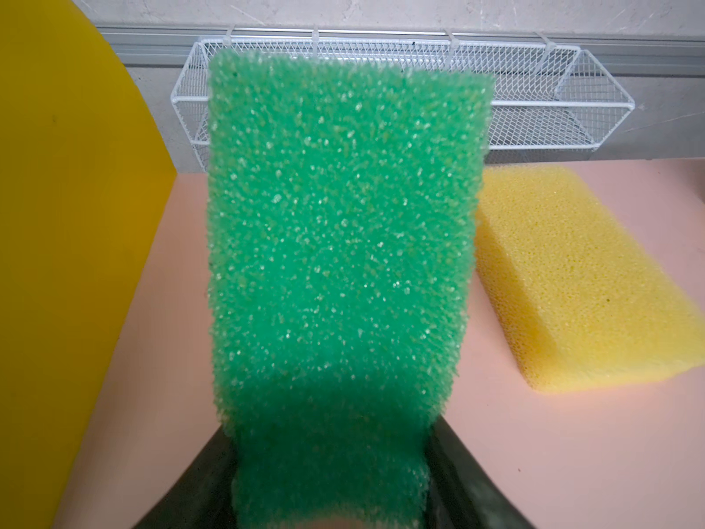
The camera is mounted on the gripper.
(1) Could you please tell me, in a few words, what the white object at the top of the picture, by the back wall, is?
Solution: A white wire basket
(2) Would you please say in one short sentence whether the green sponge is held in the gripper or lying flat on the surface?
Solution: The green sponge is held in the gripper.
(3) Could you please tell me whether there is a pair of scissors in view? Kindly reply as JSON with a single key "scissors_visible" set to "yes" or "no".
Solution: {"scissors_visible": "no"}
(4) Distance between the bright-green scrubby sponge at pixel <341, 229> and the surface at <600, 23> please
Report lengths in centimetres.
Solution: ~49.9 centimeters
